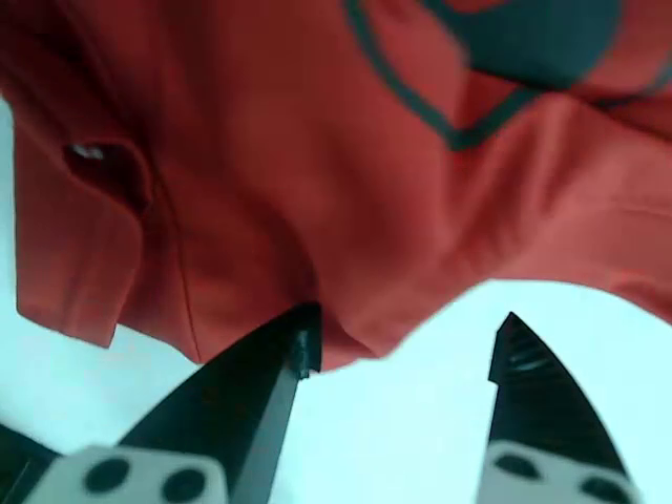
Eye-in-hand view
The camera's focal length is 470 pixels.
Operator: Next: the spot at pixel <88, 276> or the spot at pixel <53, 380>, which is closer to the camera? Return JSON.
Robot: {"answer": "spot at pixel <88, 276>"}
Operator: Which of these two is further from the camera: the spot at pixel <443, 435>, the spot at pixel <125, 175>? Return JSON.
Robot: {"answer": "spot at pixel <443, 435>"}
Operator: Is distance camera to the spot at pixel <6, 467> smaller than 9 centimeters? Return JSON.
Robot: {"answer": false}
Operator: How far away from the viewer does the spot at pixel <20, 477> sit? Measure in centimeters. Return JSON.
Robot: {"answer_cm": 21.8}
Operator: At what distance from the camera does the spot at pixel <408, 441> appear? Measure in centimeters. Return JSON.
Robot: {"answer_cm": 20.7}
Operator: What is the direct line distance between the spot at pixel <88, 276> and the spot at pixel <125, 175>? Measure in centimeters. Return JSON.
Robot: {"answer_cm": 3.5}
